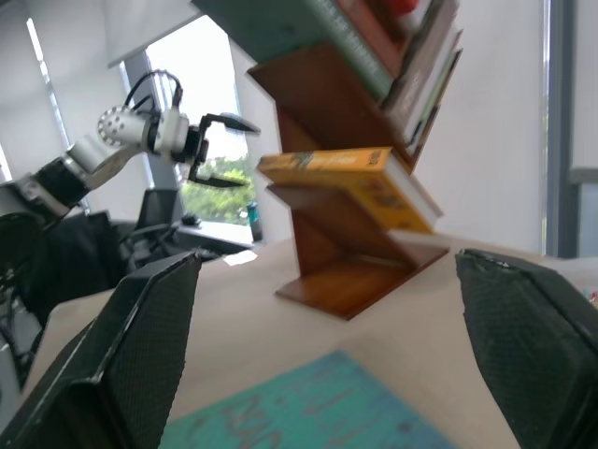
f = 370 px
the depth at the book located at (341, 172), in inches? 17.0 in
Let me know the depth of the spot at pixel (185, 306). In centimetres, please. 8.8 cm
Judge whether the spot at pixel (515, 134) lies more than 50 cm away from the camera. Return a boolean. true
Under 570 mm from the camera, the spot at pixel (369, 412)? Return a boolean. true
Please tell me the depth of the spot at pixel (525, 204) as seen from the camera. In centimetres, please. 80.7 cm
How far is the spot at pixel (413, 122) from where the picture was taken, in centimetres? 52.2 cm
